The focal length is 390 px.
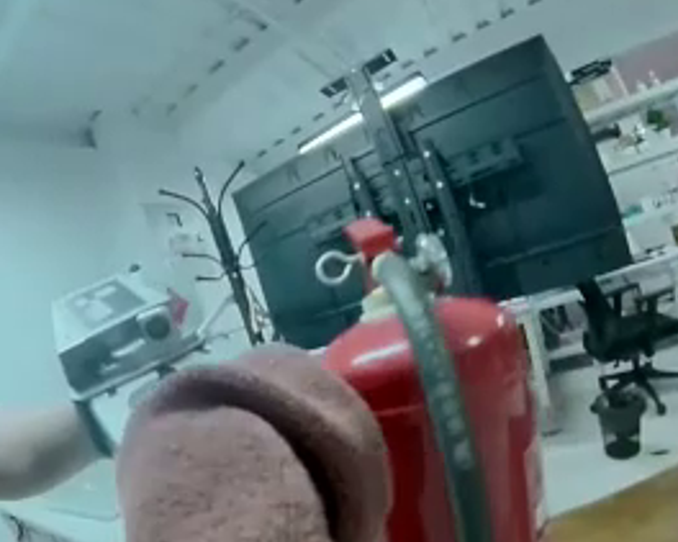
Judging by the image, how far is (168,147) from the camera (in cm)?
275.2

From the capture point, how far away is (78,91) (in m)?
2.030

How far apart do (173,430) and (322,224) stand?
1.280m

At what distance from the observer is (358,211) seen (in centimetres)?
126.1

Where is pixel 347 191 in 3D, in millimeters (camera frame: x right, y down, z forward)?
(34, -264, 1333)

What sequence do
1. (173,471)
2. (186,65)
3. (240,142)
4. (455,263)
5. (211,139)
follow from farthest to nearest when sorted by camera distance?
(240,142), (211,139), (186,65), (455,263), (173,471)

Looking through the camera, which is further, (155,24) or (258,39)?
(258,39)

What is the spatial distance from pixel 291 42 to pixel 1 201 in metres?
2.011

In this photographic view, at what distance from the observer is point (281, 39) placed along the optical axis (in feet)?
7.883

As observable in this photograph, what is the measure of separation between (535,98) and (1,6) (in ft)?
6.913

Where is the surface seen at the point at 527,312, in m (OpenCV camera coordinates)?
(1.158, 0.219, 2.405)

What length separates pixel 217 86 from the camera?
8.562ft

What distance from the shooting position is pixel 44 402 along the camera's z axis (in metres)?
1.477

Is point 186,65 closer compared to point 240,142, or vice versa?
point 186,65

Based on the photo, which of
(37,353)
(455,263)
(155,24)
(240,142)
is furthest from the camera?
(240,142)

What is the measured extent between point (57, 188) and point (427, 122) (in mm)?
2079

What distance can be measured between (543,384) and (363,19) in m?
2.701

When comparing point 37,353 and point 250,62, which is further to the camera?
point 250,62

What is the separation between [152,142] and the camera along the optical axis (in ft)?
8.637

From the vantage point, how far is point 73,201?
6.699 ft

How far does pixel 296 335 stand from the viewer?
1.475 metres

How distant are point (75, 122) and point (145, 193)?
75.6cm

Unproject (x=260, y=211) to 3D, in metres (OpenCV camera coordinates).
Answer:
(-0.295, -0.234, 1.504)
